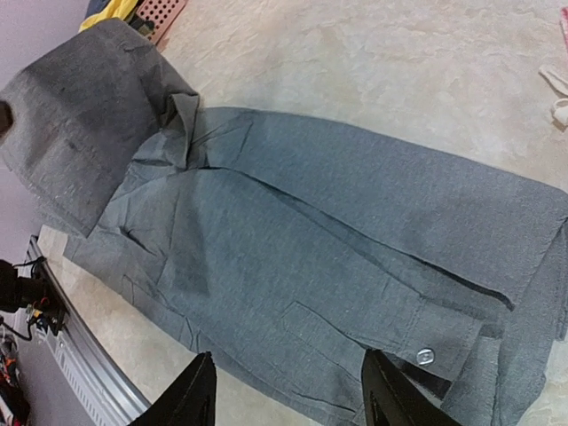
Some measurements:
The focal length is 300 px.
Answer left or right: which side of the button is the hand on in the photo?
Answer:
left
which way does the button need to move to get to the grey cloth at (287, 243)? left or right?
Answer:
left
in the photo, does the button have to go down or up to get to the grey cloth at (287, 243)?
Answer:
up
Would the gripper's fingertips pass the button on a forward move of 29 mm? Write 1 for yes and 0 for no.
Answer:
0
